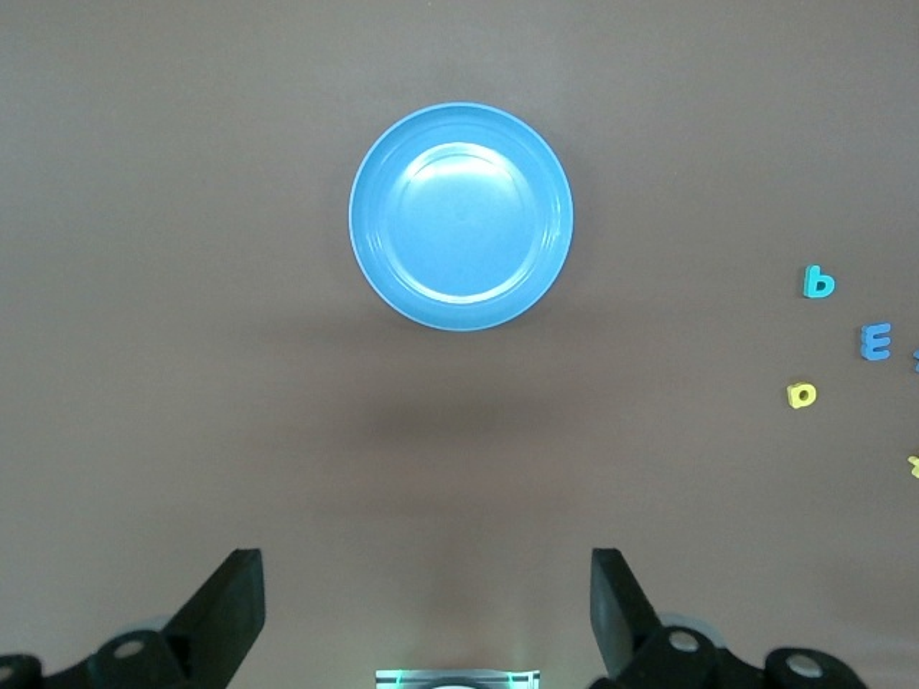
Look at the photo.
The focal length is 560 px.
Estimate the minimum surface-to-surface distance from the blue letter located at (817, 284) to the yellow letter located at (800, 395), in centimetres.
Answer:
8.9 cm.
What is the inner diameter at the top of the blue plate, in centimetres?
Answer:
18.5 cm.
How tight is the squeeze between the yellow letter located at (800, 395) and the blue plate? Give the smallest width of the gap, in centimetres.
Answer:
27.0 cm.
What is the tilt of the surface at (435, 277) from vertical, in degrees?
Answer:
88 deg.
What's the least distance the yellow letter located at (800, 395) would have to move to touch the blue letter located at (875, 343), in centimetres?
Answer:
5.3 cm.
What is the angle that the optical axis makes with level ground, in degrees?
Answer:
75 deg.
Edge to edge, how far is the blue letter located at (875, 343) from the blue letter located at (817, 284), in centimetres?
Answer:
5.5 cm.
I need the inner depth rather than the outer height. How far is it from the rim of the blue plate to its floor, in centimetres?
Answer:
1.7 cm.
